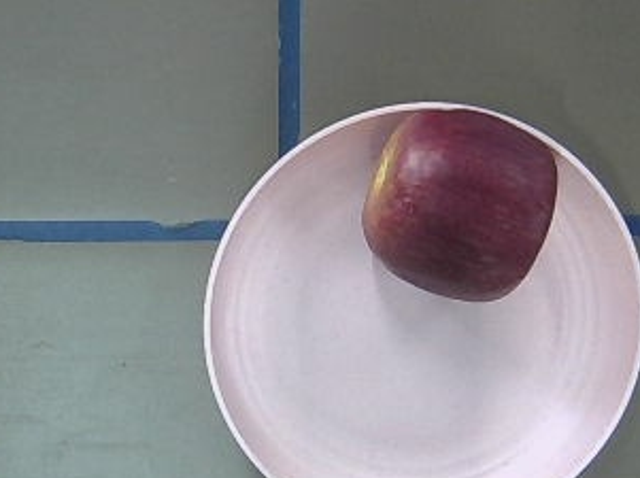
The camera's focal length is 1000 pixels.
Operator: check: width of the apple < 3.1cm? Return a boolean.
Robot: false
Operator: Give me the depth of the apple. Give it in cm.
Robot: about 38.6cm
